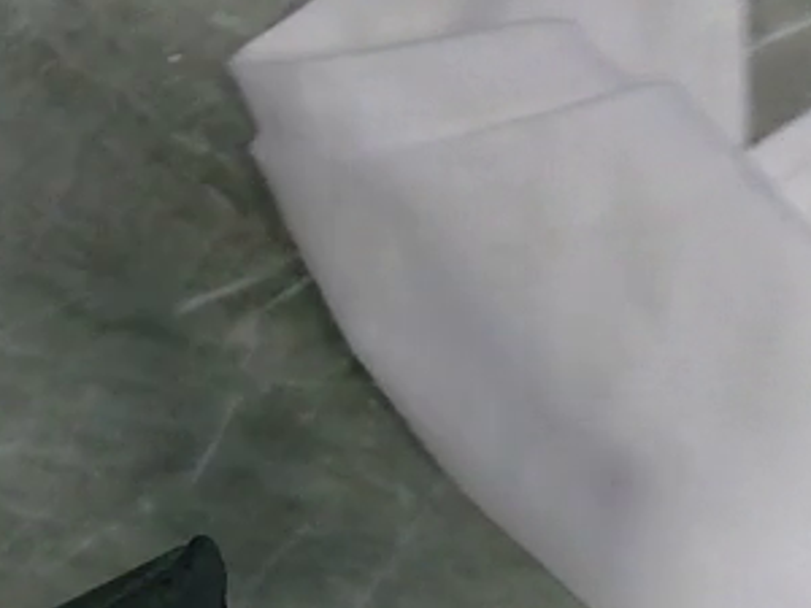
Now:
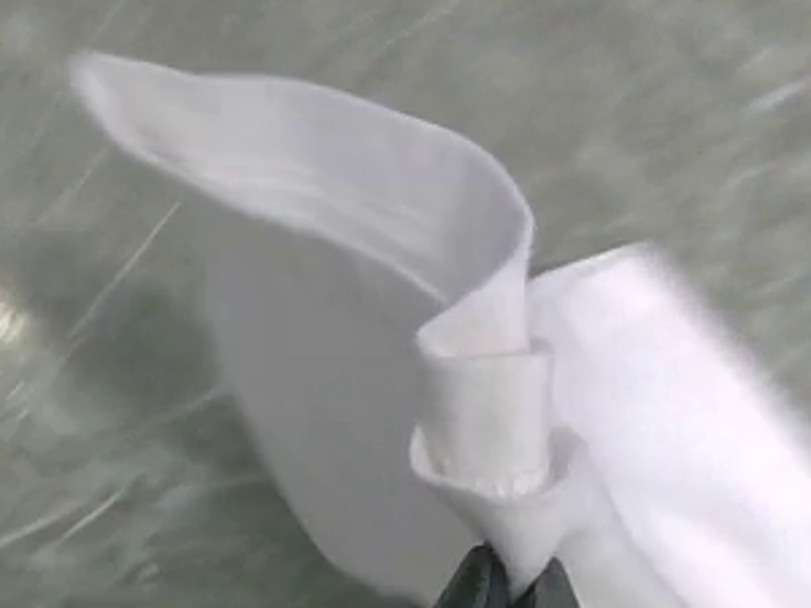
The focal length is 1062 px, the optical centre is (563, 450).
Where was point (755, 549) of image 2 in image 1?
out of view
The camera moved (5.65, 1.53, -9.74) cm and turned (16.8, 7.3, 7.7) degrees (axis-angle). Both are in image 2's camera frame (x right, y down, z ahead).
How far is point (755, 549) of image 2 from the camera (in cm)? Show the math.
Match in image 1: out of view, so can't triangulate
Estimated depth ≈ 41.4 cm
